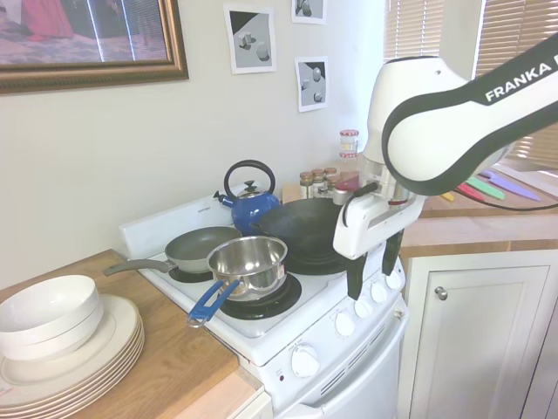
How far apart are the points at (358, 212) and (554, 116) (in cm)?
22.6
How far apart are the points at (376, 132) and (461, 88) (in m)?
0.152
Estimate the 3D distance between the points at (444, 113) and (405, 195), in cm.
17.5
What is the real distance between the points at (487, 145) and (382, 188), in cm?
17.8
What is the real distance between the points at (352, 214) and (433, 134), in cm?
16.3
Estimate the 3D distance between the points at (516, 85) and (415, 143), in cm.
8.8
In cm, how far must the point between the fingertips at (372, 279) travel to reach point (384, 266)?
4.0
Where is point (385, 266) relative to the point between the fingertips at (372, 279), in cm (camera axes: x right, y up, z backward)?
2.9, 1.9, -2.1
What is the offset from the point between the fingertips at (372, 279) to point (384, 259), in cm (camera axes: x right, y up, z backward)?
2.5, 3.1, -2.0
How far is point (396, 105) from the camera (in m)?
0.424
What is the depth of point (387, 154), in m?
0.364
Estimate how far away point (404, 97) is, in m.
0.417
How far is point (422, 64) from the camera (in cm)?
40.4
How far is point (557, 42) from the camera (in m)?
0.257
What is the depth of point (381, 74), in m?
0.434
